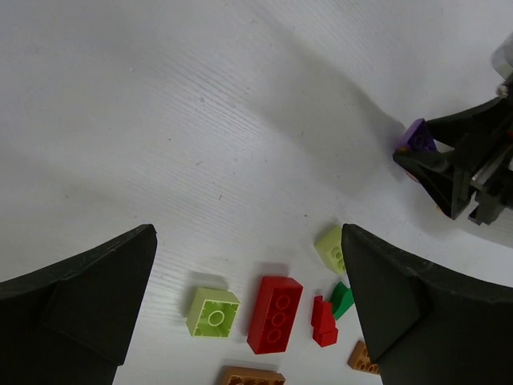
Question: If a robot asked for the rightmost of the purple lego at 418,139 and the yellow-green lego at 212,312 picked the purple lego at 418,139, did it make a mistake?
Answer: No

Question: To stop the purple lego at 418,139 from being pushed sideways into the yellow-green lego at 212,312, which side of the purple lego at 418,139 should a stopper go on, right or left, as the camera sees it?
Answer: Left

